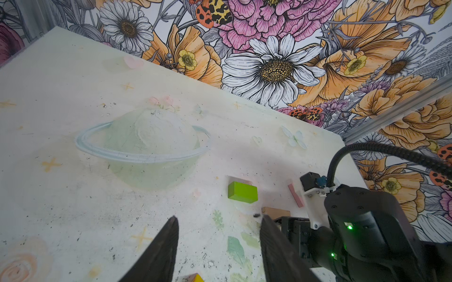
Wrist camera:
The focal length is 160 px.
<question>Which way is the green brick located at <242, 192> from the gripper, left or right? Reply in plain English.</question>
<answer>Right.</answer>
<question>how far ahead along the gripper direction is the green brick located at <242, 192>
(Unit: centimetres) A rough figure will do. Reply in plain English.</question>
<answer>I'd say 20 cm.</answer>
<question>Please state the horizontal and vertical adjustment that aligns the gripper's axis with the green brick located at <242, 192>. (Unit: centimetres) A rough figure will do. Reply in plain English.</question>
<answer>It's 5 cm to the right and 17 cm down.</answer>
